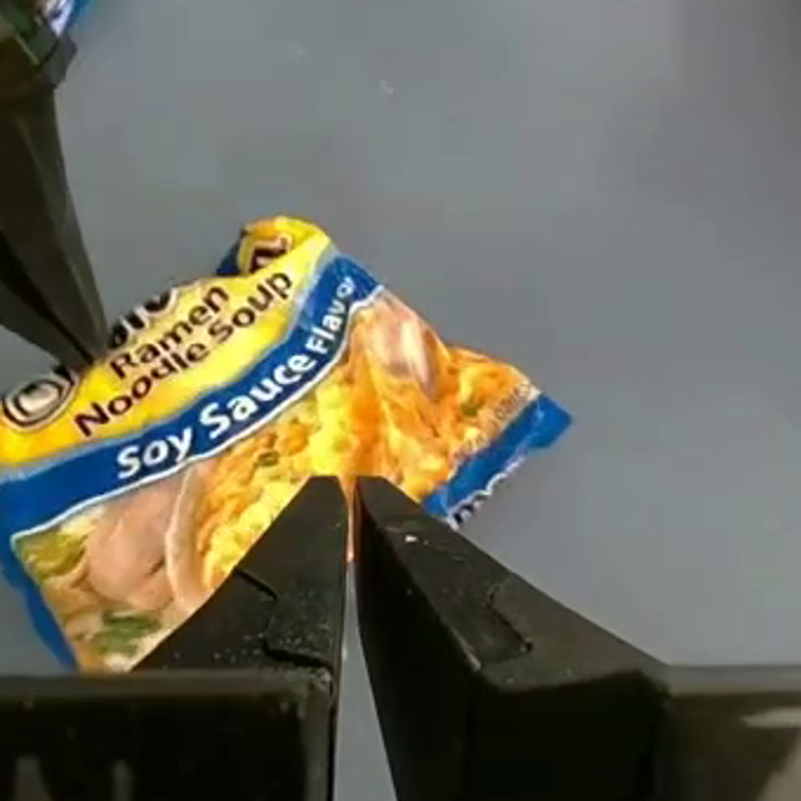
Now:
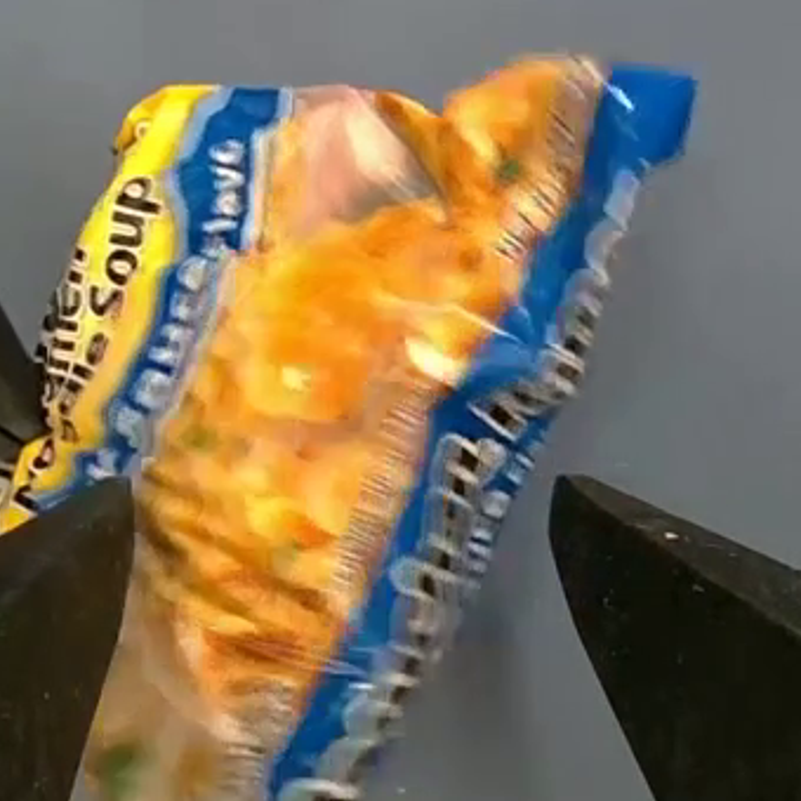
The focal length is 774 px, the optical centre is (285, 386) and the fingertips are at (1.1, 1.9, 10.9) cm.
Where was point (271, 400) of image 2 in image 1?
[322, 462]
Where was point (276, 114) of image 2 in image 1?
[370, 296]
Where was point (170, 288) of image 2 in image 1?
[277, 358]
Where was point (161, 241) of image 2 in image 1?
[276, 317]
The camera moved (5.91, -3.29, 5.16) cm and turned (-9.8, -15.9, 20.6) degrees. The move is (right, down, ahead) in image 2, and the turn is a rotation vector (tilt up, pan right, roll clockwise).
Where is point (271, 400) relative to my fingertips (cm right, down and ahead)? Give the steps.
In image 1: (322, 462)
Lens distortion: small
Without the rotation = (322, 462) rotated by (9.8, 15.9, -20.6) degrees = (544, 273)
Shift in x = 544 - 271 = 273 px
Pixels from centre = 544 - 285 = 259 px
Depth = (focal length * move right - pixels from centre * move ahead) / shift = (774 * 5.91 - 259 * 5.16) / 273 = (4574.34 - 1336.44) / 273 = 3237.9 / 273 = 11.9 cm
Right of the camera = (x - centre x) * depth / focal length = (271 - 285) * 11.9 / 774 = -0.2 cm
Down from the camera = (y - centre y) * depth / focal length = (400 - 386) * 11.9 / 774 = 0.2 cm
From the fingertips = (right, down, depth) - fingertips = (-0.2, 0.2, 11.9) - (1.1, 1.9, 10.9) = (-1.3, -1.7, 1.0) cm
Would closing now pinch that exact spot? maybe
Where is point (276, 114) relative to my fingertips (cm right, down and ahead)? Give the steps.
In image 1: (370, 296)
Lens distortion: small
Without the rotation = (370, 296) rotated by (9.8, 15.9, -20.6) degrees = (536, 81)
Shift in x = 536 - 276 = 260 px
Pixels from centre = 536 - 285 = 251 px
Depth = (focal length * move right - pixels from centre * move ahead) / shift = (774 * 5.91 - 251 * 5.16) / 260 = (4574.34 - 1295.16) / 260 = 3279.18 / 260 = 12.6 cm
Right of the camera = (x - centre x) * depth / focal length = (276 - 285) * 12.6 / 774 = -0.1 cm
Down from the camera = (y - centre y) * depth / focal length = (114 - 386) * 12.6 / 774 = -4.4 cm
From the fingertips = (right, down, depth) - fingertips = (-0.1, -4.4, 12.6) - (1.1, 1.9, 10.9) = (-1.2, -6.3, 1.7) cm
Would closing now pinch that exact spot? no
